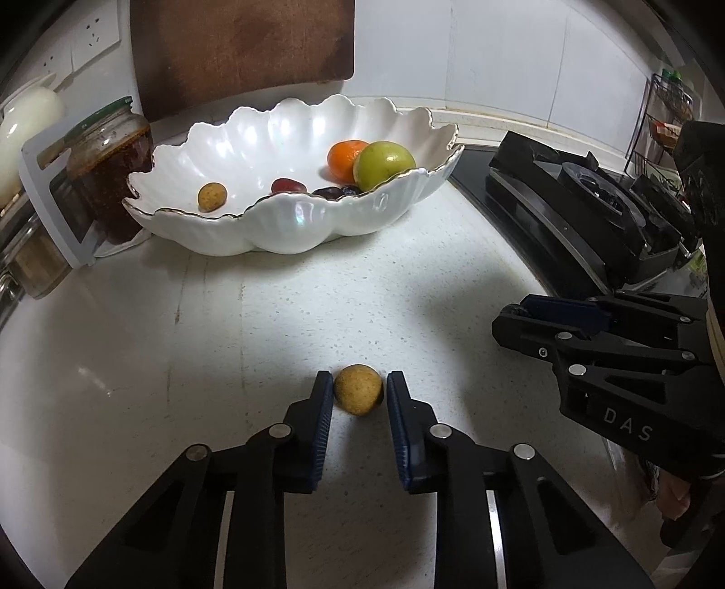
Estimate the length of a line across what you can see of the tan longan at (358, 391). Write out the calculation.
Physical size: about 2.3 cm
Edges: (358, 364), (358, 416)
Size in the image = 416 - 364 = 52 px
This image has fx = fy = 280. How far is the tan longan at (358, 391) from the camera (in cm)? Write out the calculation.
Depth = focal length * physical size / size in the image = 280 * 2.3 / 52 = 12.4 cm
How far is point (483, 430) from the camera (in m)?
0.118
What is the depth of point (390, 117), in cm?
25.7
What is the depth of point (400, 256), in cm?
18.9
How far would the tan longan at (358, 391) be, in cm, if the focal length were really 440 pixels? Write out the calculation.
Depth = focal length * physical size / size in the image = 440 * 2.3 / 52 = 19.5 cm
